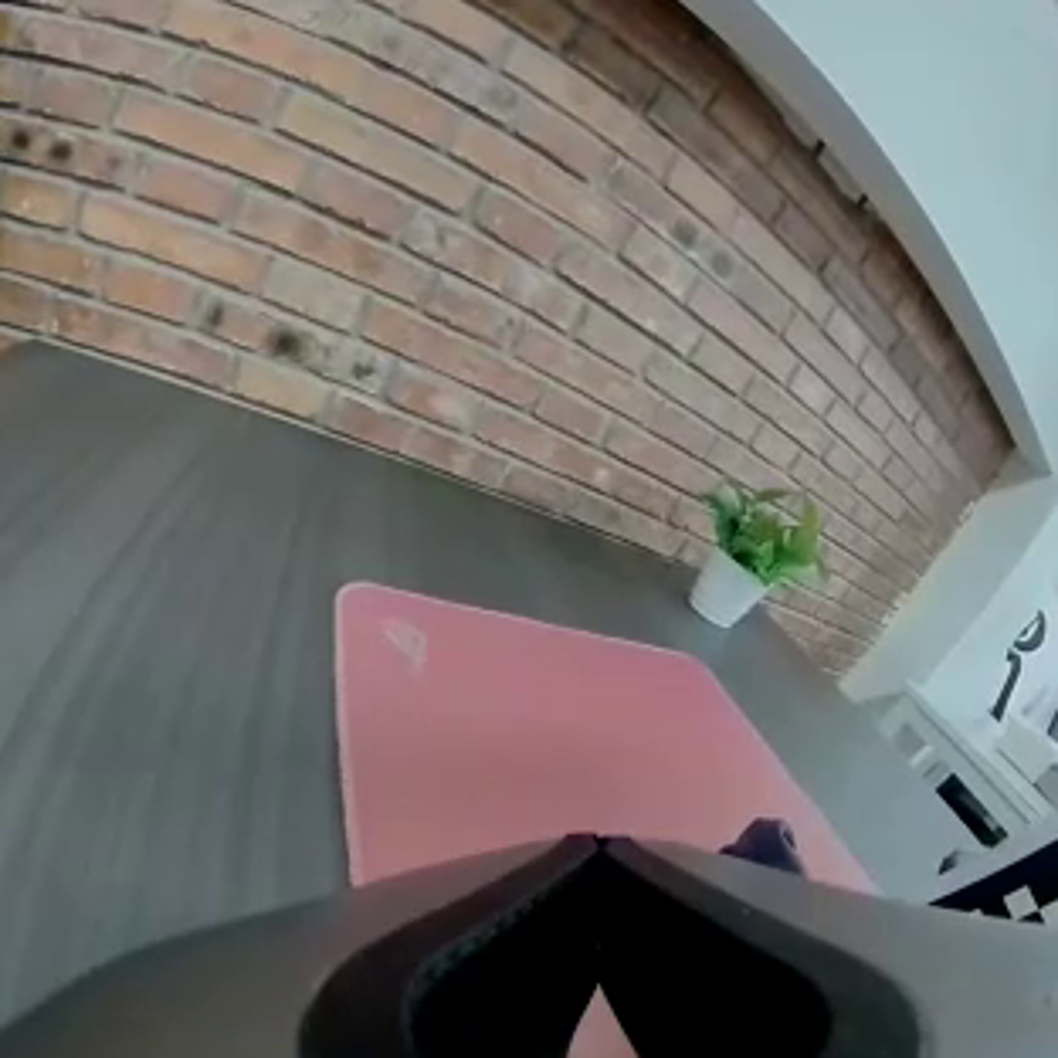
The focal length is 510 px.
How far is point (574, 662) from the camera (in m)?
0.44
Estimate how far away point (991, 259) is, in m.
0.63
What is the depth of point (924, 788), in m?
0.64
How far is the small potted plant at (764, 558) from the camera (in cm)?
74.1
